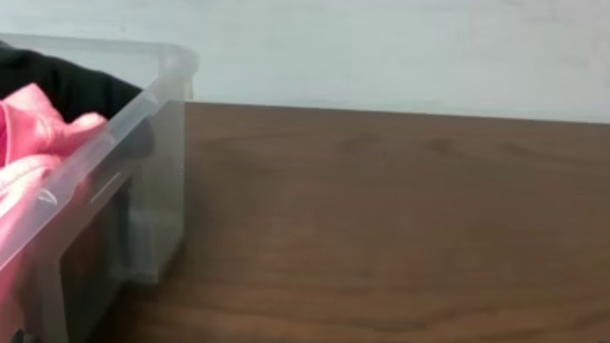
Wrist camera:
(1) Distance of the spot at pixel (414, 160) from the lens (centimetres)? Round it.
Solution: 52 cm
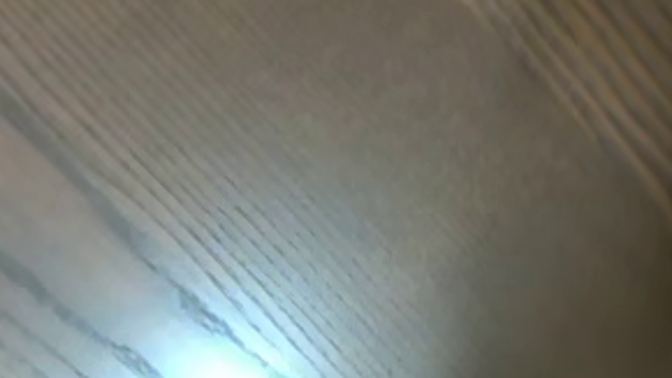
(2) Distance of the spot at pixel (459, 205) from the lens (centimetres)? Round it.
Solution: 36 cm
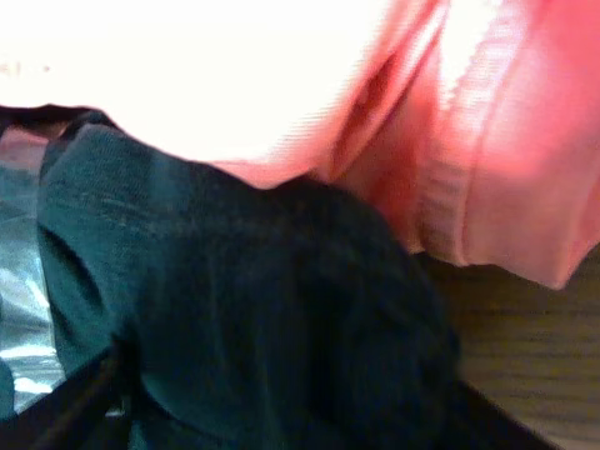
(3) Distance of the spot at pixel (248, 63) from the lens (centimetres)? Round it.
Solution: 7 cm
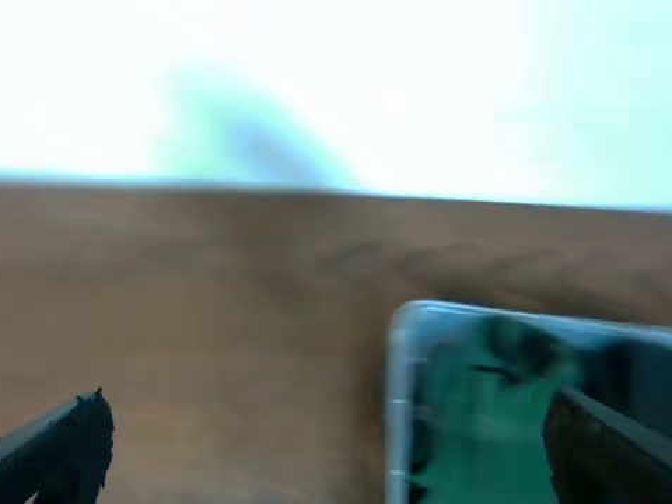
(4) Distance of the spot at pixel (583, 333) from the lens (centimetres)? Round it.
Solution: 40 cm
